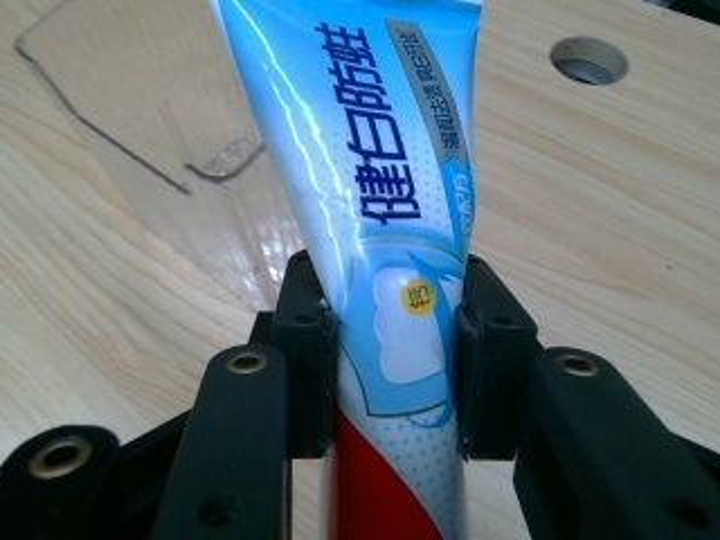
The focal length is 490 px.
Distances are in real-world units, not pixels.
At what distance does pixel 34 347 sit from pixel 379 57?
0.22 m

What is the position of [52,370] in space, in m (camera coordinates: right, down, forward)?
(-0.140, 0.046, 0.216)

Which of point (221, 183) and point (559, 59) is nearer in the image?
point (221, 183)

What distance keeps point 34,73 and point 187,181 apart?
7.1 cm

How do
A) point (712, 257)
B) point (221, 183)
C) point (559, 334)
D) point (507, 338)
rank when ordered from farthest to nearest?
1. point (712, 257)
2. point (559, 334)
3. point (221, 183)
4. point (507, 338)

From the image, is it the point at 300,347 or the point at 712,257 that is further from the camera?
the point at 712,257

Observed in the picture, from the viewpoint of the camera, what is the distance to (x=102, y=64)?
194 millimetres

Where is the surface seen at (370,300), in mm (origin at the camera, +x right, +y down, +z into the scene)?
(2, 5, 83)

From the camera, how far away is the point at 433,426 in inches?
3.24

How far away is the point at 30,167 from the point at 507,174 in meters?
0.27

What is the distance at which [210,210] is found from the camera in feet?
0.55

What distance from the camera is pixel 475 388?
0.265ft

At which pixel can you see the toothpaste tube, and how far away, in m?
[397,304], 0.083 m

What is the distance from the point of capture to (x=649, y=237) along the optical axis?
9.94 inches

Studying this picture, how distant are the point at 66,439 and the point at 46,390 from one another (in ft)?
0.61

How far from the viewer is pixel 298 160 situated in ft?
0.28

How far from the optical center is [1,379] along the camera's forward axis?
8.44 inches

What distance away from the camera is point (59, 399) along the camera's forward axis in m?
0.21
